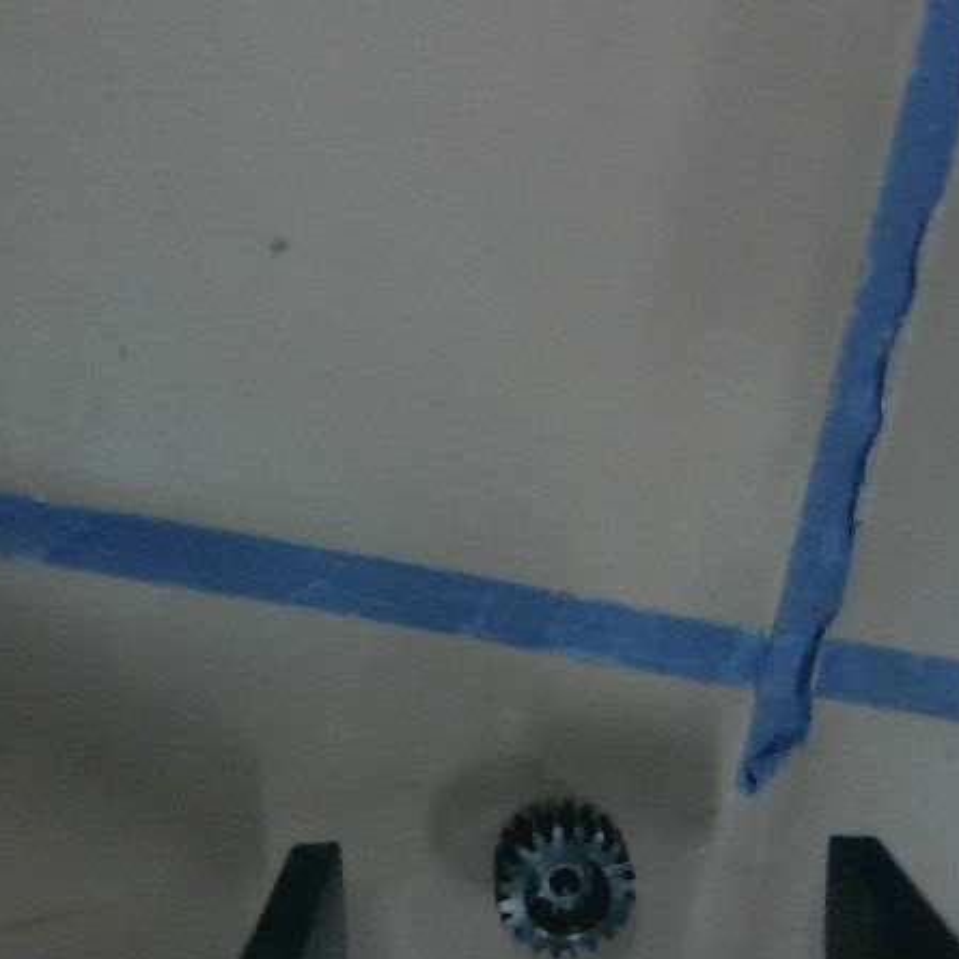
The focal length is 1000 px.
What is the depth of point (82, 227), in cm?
14.5
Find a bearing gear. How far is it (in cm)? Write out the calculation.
Location: (563, 871)
Edges: (565, 802), (565, 951)
Size in pixels = 951 - 802 = 149 px
Real size ≈ 2.4 cm
Depth = focal length * real size / size in pixels = 1000 * 2.4 / 149 = 16.1 cm
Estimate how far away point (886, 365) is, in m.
0.15
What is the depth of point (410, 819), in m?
0.16
